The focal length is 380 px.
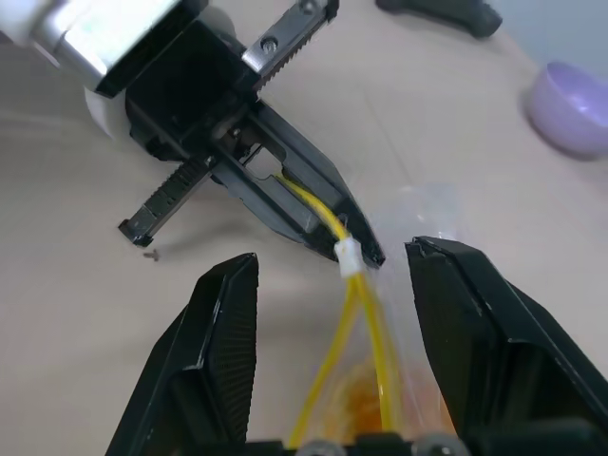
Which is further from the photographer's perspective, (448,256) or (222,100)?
(222,100)

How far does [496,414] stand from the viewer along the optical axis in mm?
66

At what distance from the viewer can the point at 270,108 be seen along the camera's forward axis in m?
0.158

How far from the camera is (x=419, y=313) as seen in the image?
0.097 m

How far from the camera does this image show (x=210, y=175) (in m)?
0.156

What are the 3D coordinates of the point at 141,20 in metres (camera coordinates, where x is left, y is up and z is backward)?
(0.045, 0.059, -0.106)

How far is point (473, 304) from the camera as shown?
66mm

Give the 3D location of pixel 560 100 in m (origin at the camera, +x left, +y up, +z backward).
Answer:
(-0.293, 0.144, -0.420)

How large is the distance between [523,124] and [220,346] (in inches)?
20.85

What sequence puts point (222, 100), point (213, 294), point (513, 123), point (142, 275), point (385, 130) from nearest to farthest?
point (213, 294) < point (222, 100) < point (142, 275) < point (385, 130) < point (513, 123)

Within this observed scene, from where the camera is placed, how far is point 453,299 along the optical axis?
2.84 inches

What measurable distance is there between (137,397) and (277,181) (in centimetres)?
10.1

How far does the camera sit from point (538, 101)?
45.2cm

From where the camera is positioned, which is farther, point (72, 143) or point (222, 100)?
point (72, 143)

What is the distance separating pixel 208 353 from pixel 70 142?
19.8 cm

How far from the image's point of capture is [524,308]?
0.065 meters

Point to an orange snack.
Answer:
(366, 413)

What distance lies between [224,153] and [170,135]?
0.069 ft
